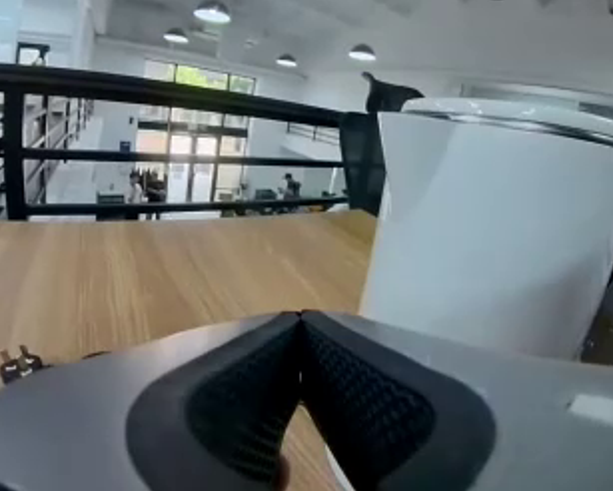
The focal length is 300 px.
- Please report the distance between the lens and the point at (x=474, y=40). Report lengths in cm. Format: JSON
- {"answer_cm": 394.8}
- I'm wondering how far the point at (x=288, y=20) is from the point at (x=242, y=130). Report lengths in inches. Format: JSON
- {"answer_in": 104.4}
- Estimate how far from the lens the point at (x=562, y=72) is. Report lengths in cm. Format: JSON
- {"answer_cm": 326.1}
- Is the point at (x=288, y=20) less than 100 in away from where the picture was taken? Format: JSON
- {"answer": false}
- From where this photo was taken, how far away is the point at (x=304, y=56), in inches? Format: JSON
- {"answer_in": 236.9}
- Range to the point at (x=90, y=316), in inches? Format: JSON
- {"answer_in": 12.0}
